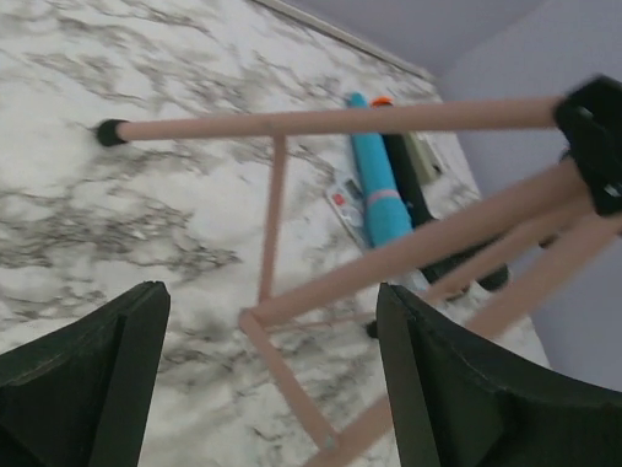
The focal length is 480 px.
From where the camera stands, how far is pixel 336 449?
0.685ft

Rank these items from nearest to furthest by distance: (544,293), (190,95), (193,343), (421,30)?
(544,293) → (193,343) → (190,95) → (421,30)

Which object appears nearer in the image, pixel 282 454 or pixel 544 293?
pixel 544 293

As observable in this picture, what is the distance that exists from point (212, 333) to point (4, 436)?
0.296m

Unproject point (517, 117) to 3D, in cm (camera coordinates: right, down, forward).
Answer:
(8.3, -4.7, 19.8)

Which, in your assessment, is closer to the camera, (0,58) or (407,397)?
(407,397)

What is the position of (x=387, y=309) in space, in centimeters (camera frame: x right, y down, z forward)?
(2.1, 2.1, 13.7)

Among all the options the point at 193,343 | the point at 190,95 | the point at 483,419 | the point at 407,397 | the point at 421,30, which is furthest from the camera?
the point at 421,30

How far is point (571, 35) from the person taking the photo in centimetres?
77.3

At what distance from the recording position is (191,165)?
1.330 ft

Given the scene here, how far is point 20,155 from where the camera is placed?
305 millimetres

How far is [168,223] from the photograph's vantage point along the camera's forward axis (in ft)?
1.201

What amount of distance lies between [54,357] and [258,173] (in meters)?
0.383

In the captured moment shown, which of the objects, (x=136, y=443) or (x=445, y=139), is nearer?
(x=136, y=443)

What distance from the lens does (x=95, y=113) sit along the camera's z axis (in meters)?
0.358

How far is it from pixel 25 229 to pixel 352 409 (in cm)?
29.8

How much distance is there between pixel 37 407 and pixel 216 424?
0.277 metres

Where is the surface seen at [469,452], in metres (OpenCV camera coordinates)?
(0.025, 0.034, 0.075)

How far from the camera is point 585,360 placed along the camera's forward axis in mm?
742

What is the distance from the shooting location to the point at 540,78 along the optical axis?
80.3 cm

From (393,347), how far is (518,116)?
121mm

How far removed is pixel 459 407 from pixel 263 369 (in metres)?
0.310

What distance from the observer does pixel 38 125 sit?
0.322 meters
